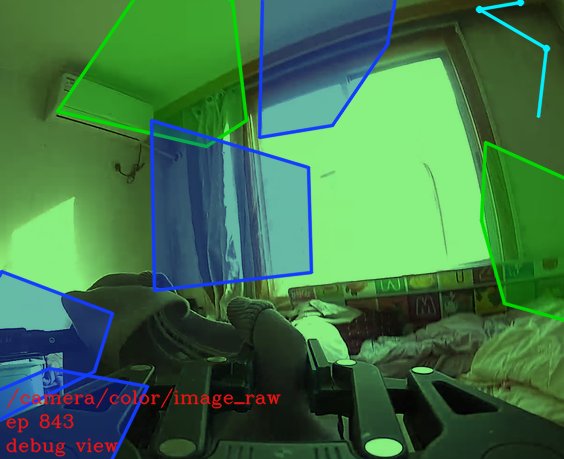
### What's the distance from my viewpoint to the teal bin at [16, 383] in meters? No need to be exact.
1.0 m.

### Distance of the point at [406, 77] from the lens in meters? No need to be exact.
About 1.9 m from the camera.

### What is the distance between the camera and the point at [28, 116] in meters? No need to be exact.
Depth: 1.7 m.

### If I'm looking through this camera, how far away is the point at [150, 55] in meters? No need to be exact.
I'd say 2.0 m.

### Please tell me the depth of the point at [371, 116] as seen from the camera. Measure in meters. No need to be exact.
2.0 m.

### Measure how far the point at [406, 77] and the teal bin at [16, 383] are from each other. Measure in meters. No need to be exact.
Somewhere around 2.5 m.

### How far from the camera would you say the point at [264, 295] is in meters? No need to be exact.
It's roughly 2.2 m from the lens.

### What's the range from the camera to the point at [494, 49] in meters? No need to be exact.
Somewhere near 1.6 m.

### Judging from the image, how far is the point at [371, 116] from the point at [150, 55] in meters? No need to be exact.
About 1.5 m apart.

